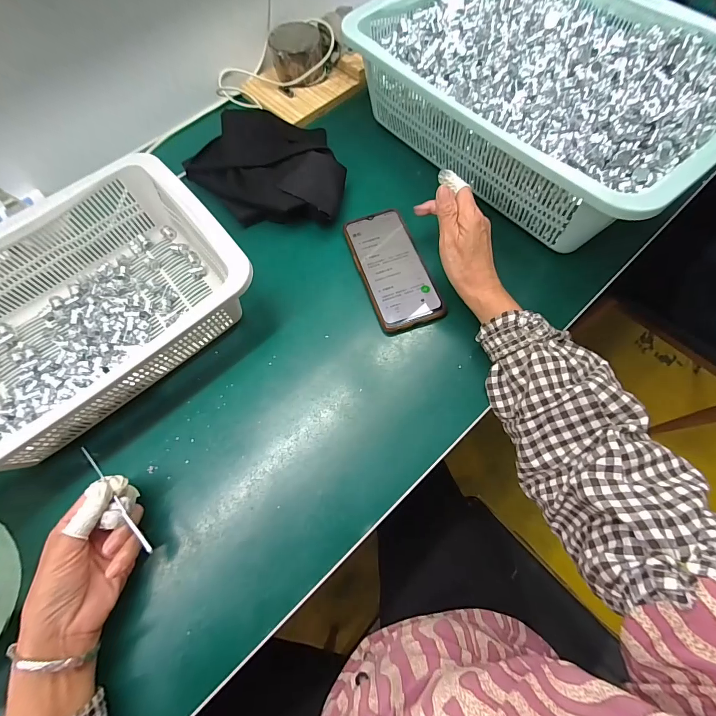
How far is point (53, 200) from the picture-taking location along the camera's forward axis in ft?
1.308

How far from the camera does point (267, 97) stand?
54.8 cm

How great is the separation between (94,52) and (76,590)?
2.296 feet

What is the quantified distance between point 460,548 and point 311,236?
492 millimetres

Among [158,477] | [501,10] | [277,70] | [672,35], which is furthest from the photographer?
[277,70]

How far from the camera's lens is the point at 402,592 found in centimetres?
52.7

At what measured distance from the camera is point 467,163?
0.432 metres

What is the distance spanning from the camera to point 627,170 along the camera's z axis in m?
0.360

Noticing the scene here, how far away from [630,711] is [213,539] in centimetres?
32.2

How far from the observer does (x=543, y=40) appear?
0.437 m

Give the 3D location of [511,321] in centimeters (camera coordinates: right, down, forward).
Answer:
(14.9, -3.6, 34.1)

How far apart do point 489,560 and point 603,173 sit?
0.515 m

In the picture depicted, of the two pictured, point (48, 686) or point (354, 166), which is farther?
point (354, 166)

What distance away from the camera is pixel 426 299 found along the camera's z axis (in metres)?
0.405

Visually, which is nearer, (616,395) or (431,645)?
(616,395)

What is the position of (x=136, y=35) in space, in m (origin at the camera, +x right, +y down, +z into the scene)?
(-0.351, -0.511, 0.556)

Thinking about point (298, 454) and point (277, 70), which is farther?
point (277, 70)

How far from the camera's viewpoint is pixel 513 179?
393mm

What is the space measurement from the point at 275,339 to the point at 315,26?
19.83 inches

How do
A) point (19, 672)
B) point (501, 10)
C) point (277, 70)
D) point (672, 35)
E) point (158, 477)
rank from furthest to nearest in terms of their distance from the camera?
point (277, 70) → point (501, 10) → point (672, 35) → point (158, 477) → point (19, 672)

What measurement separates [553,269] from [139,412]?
0.525 m

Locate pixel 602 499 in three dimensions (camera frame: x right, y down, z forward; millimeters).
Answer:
(188, 109, 270)

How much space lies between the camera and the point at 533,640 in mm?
439
